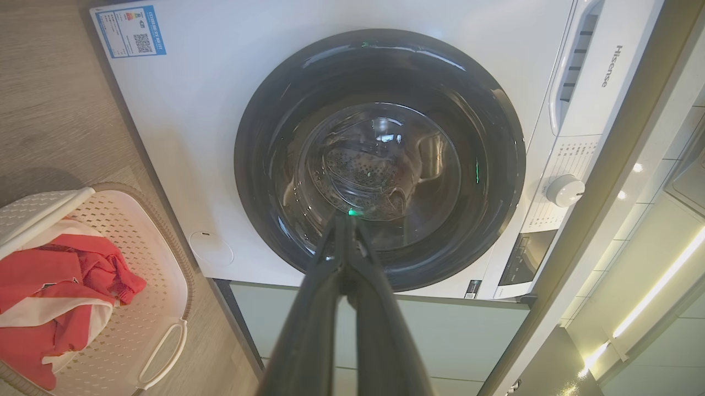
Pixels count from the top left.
**Which lies at the greater depth: the laundry basket located at [137, 308] or the red garment located at [50, 275]?**
the laundry basket

**Out of the spot at [536, 70] and the spot at [395, 256], which is closer in?**
the spot at [536, 70]

**If I'm looking through this camera, how far away is the spot at [582, 159]? A rough figure will do.**
around 41cm

**Who's closer to the camera, the spot at [53, 329] or the spot at [65, 358]?**
the spot at [53, 329]

**delta depth the spot at [373, 199] vs the spot at [552, 146]? A rough figure will do.**
around 12cm

**how far is the spot at [536, 70] from the red garment located at [50, 275] in real life
A rough figure will do.**
around 69cm

